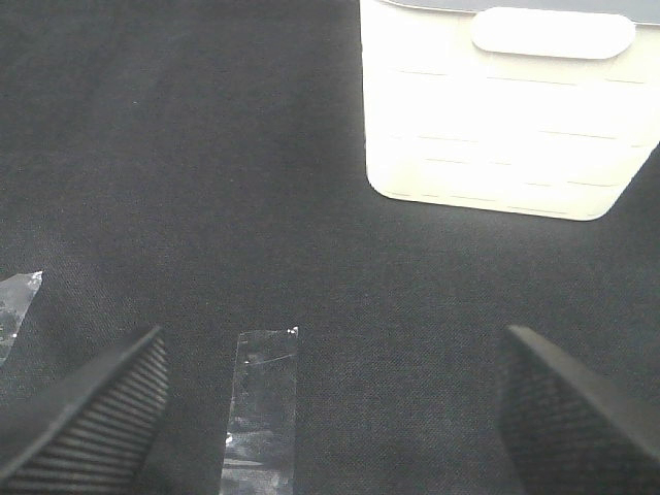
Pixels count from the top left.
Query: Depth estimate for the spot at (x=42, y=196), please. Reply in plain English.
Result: The camera is separated from the spot at (x=42, y=196) by 0.466 metres.
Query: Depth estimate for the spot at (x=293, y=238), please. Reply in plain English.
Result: The camera is separated from the spot at (x=293, y=238) by 0.434 metres.
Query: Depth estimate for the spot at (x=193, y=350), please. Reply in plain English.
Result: The camera is separated from the spot at (x=193, y=350) by 0.372 metres.
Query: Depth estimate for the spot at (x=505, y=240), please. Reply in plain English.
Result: The camera is separated from the spot at (x=505, y=240) by 0.431 metres.
